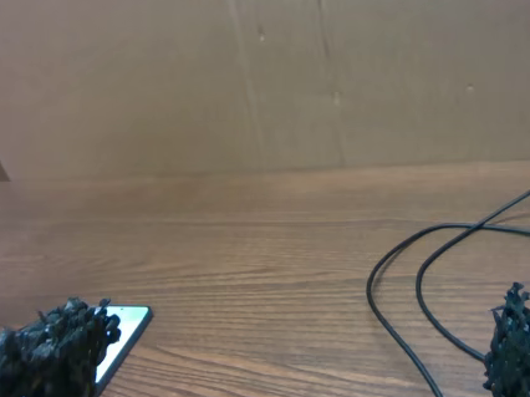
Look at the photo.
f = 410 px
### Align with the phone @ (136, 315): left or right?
Left, I think.

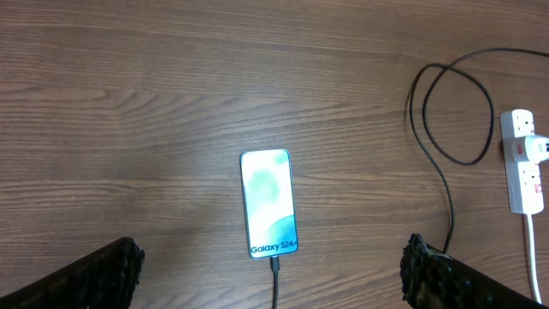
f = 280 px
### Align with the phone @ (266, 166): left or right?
Left, I think.

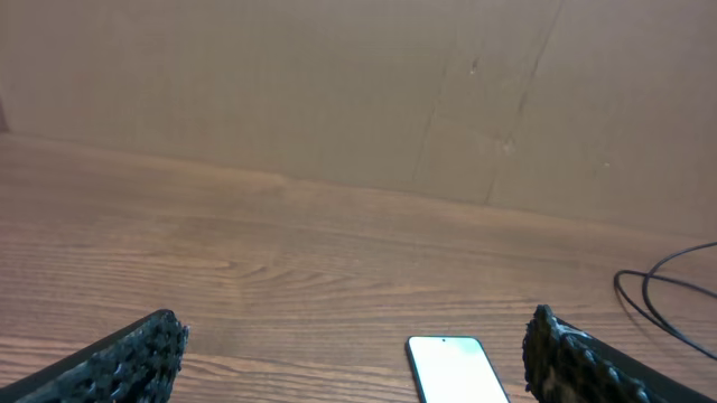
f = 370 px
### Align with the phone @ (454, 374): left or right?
Right, I think.

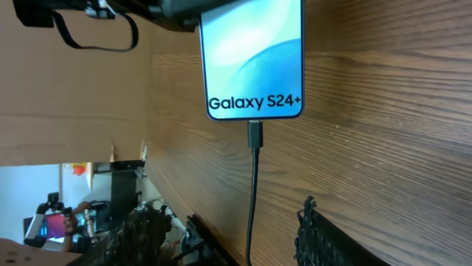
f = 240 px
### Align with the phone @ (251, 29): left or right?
Right, I think.

